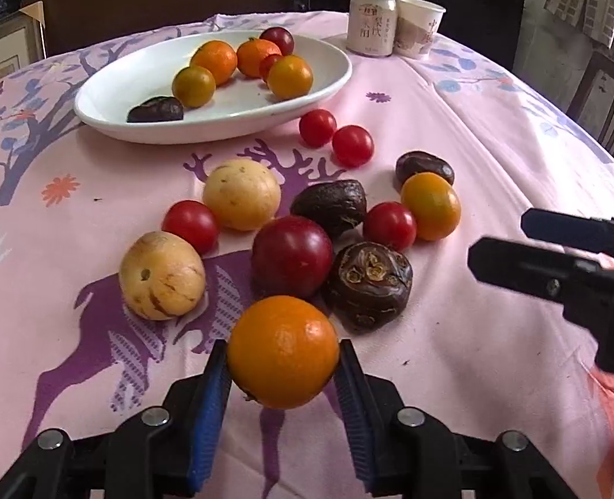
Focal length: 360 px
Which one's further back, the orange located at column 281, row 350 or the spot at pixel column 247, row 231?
the spot at pixel column 247, row 231
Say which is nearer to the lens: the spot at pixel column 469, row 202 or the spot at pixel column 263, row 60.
the spot at pixel column 469, row 202
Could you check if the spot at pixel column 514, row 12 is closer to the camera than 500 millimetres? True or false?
false
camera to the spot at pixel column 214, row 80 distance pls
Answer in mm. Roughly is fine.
269 millimetres
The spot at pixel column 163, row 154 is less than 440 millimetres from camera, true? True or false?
true
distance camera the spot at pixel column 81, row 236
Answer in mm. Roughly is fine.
186 millimetres
